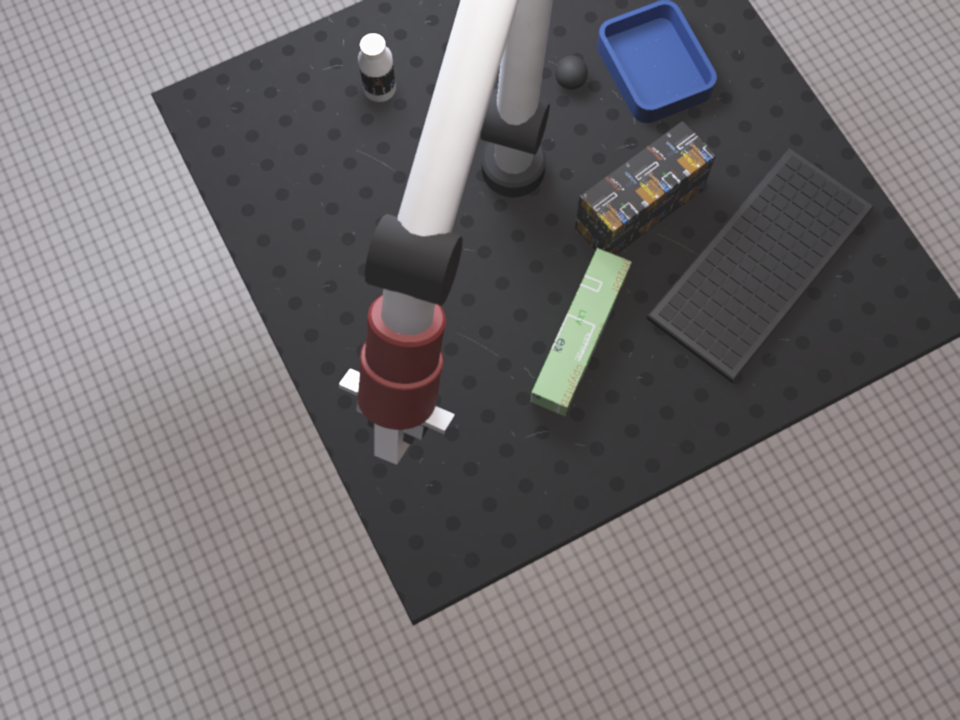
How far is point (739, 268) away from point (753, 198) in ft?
0.33

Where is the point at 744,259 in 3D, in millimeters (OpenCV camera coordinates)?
(327, -124, 1439)

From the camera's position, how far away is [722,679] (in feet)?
6.56

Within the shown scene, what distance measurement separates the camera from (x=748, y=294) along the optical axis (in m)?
1.42

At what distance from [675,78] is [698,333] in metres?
0.36

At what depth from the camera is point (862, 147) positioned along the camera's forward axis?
7.638ft

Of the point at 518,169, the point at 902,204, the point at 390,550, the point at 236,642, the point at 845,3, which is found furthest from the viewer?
the point at 845,3

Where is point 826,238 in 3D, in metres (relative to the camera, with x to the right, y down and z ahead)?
(0.431, -0.151, 1.448)

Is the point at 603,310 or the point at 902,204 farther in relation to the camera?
the point at 902,204

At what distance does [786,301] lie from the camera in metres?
1.42

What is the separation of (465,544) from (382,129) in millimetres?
556

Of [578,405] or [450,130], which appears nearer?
[450,130]

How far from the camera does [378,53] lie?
1444mm

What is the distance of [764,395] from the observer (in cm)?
140.0

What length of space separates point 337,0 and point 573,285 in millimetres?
1273

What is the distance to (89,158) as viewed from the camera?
2.33m

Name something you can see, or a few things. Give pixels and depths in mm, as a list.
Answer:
- ball (571, 72): 1501 mm
- box (580, 332): 1387 mm

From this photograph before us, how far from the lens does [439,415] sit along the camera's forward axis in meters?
1.13
